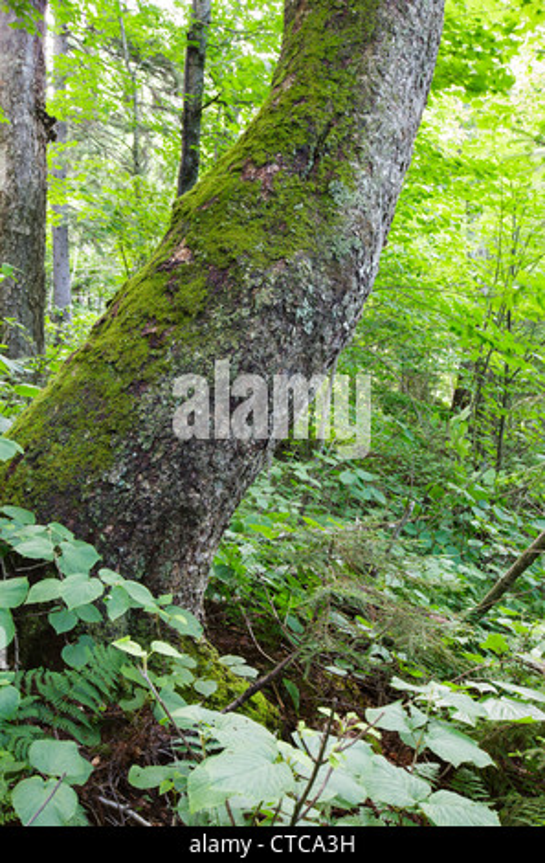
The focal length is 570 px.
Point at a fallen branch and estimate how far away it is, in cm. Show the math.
Position in the image: (261, 682)
Opposite edges: (222, 711), (300, 650)
Apparent size = √((300 - 222)² + (711 - 650)²) = 99 px
Actual size ≈ 23.0 cm
Distance = focal length · actual size / apparent size = 570 · 23.0 / 99 = 132.4 cm
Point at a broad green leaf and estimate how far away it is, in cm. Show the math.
Position in the image: (237, 779)
Opposite edges: (188, 784), (292, 775)
Apparent size = √((292 - 188)² + (784 - 775)²) = 104 px
Actual size ≈ 16.6 cm
Distance = focal length · actual size / apparent size = 570 · 16.6 / 104 = 91.0 cm
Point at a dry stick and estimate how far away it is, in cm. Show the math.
Position in the image: (314, 770)
Opposite edges: (294, 825), (334, 702)
Apparent size = √((334 - 294)² + (825 - 702)²) = 129 px
Actual size ≈ 20.8 cm
Distance = focal length · actual size / apparent size = 570 · 20.8 / 129 = 91.9 cm
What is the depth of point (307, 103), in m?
1.695
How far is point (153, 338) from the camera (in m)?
1.540
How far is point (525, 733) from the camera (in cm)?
151.0
